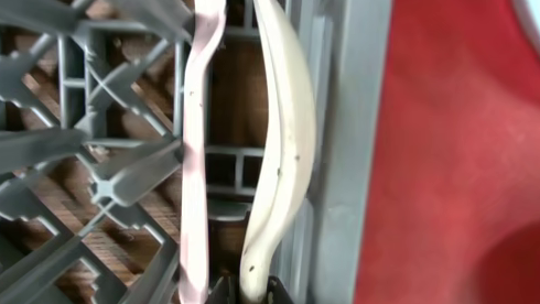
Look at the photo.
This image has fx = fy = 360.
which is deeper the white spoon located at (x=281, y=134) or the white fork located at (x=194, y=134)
white fork

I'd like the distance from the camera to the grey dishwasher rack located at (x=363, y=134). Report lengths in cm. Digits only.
8.0

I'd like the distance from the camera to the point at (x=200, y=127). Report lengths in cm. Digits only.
14.0

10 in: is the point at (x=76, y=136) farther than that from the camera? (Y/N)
N

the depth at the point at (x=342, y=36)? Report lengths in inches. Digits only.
3.1

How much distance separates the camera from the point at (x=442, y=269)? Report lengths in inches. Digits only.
7.5

